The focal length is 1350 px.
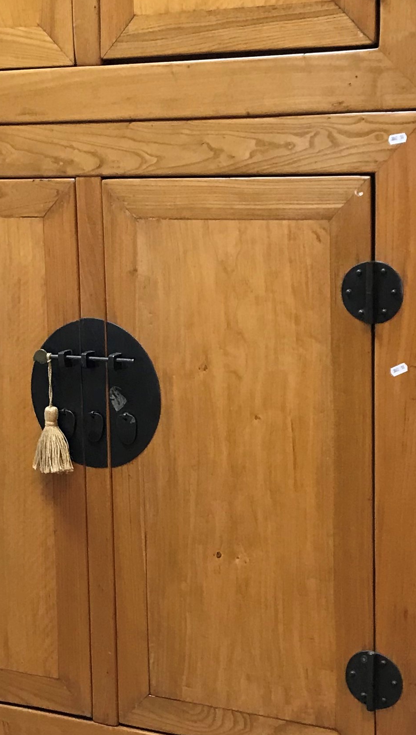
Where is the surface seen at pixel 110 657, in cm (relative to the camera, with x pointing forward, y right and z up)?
(187, -13, -40)

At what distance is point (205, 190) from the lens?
5.61ft

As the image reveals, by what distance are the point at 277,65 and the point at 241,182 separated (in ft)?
0.49

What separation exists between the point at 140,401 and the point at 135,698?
0.41 m

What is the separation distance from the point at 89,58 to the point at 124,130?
11 centimetres

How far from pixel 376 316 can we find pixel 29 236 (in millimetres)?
511

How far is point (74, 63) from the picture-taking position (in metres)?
1.78

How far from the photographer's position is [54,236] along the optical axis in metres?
1.82

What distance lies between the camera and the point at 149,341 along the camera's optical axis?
1777 mm

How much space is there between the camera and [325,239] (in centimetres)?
165

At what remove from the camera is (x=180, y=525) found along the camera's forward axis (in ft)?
5.88

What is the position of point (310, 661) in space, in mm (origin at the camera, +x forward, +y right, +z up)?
(1732, 130, -376)

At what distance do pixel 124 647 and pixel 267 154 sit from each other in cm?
70

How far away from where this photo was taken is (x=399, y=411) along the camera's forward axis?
5.34 ft

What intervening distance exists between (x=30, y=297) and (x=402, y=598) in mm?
643

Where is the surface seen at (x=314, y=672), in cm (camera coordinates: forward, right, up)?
(173, 14, -39)

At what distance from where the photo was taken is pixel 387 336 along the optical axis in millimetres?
1622

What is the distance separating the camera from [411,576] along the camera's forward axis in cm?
165
